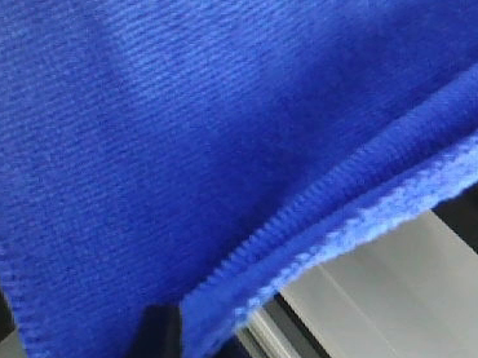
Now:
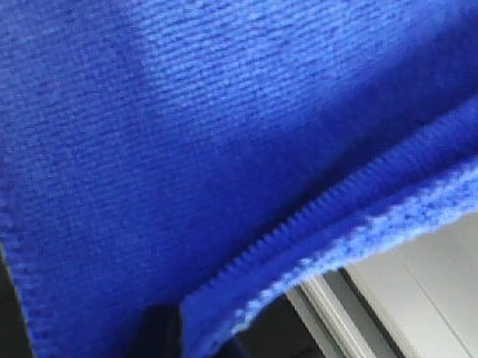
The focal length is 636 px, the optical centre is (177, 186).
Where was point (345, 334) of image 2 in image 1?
out of view
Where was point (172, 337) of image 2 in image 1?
on the gripper
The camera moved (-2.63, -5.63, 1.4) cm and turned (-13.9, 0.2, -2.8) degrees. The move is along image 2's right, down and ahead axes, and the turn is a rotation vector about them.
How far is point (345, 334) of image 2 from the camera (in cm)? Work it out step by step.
Match in image 1: out of view, so can't triangulate
Depth by eye ≈ 35.1 cm
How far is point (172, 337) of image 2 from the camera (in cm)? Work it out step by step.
Match in image 1: it moves with the camera, so can't triangulate
Depth by eye ≈ 10.2 cm
